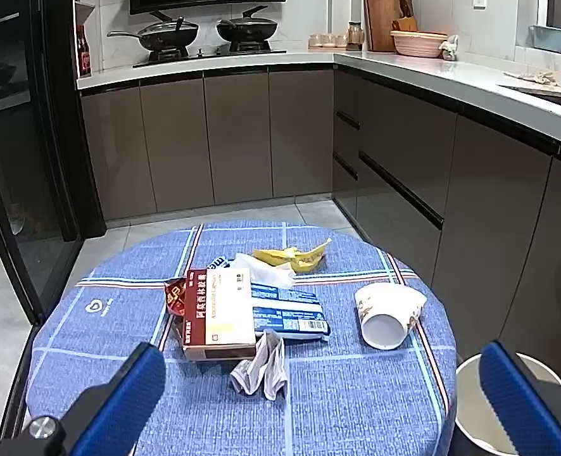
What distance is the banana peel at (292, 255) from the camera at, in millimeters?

Around 568 mm.

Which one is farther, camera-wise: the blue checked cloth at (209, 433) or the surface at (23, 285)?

The more distant is the surface at (23, 285).

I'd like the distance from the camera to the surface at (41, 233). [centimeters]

It's about 142.1 cm away.

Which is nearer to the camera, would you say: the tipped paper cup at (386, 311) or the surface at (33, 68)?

Going with the tipped paper cup at (386, 311).

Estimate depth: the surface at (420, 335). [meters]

Maybe 0.439 m.

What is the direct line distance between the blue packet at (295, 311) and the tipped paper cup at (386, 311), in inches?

Roughly 4.2 in.

